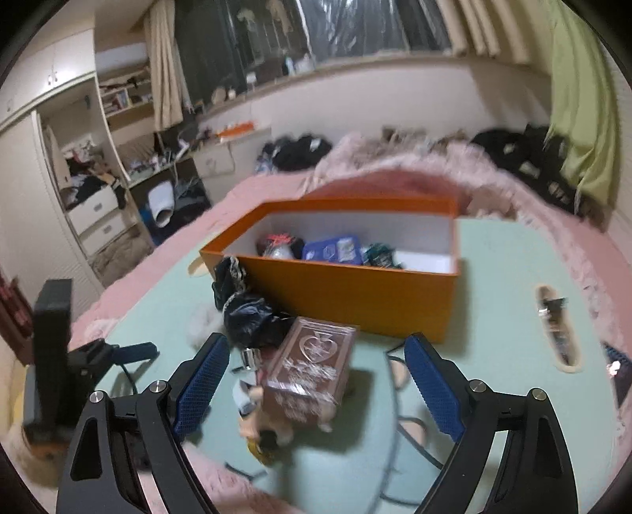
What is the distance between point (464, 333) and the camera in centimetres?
15.9

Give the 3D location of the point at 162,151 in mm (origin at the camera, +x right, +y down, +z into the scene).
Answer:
(-1336, -1029, 1642)

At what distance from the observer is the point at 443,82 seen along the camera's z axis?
0.824 m

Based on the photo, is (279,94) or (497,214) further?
(279,94)

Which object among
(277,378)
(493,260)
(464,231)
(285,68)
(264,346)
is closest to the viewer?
(277,378)

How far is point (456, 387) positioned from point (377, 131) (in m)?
1.386

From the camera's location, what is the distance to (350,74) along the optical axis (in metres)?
1.017

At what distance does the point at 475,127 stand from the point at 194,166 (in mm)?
1814

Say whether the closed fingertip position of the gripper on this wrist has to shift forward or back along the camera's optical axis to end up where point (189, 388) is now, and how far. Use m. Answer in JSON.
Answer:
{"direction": "back", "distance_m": 0.062}

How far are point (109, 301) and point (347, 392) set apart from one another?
34.93 inches

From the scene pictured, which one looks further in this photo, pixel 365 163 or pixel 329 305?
pixel 365 163

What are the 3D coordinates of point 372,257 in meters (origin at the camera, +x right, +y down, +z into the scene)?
(0.056, -0.012, 0.238)

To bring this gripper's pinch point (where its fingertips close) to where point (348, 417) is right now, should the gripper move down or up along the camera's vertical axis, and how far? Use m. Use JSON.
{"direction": "down", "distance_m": 0.057}

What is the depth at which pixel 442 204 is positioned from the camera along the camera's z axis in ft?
0.662

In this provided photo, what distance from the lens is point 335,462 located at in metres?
0.109

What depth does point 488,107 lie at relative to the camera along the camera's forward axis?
779 millimetres

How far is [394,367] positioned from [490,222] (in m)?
0.252

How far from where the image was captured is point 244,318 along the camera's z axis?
7.20 inches

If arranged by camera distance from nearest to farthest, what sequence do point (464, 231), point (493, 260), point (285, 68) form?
point (493, 260), point (464, 231), point (285, 68)

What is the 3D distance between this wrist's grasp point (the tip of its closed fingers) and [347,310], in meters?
0.048

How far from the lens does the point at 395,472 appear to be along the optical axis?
96 millimetres

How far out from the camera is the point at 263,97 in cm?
131.4

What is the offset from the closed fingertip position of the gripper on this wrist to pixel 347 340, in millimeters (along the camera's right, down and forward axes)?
(16, 3, 3)

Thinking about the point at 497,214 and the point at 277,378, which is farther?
the point at 497,214

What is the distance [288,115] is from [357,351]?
1579 millimetres

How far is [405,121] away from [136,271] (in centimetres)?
143.5

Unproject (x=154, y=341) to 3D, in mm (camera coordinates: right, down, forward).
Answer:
(-186, 82, 228)
